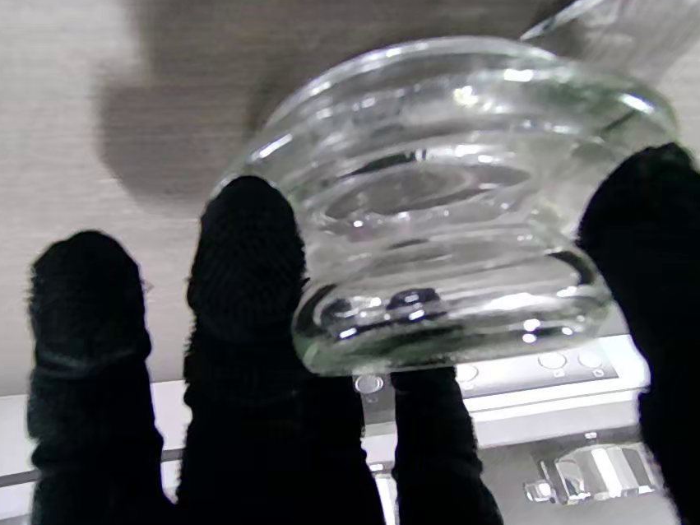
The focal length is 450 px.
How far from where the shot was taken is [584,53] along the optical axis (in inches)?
3.60

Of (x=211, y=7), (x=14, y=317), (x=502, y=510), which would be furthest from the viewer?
(x=502, y=510)

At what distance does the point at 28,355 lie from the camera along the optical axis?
0.857 ft

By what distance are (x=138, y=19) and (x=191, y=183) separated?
0.158ft

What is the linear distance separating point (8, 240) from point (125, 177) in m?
0.05

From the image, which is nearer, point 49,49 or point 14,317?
point 49,49

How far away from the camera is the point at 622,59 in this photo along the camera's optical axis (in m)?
0.10

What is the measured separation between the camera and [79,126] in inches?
3.36

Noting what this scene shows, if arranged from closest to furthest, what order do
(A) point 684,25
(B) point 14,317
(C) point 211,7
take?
(C) point 211,7
(A) point 684,25
(B) point 14,317

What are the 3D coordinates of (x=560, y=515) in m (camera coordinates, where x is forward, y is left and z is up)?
(0.432, -0.191, -0.233)

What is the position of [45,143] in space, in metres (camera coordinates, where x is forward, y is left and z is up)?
(0.088, 0.064, 0.025)

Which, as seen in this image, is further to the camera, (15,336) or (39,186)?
(15,336)

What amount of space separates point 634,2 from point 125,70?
3.50 inches

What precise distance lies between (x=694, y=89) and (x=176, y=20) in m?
0.11

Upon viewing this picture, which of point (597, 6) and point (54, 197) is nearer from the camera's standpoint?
point (597, 6)

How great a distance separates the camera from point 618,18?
0.277 ft

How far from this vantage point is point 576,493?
44.4cm

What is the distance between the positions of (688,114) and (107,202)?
0.485ft

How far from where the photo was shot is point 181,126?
0.09 metres

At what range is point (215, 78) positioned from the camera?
8.1 cm

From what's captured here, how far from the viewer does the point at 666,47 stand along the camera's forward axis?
0.09 meters

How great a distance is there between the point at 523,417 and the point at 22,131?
1.614 feet

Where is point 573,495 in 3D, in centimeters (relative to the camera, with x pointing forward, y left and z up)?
(44.1, -20.7, -21.8)
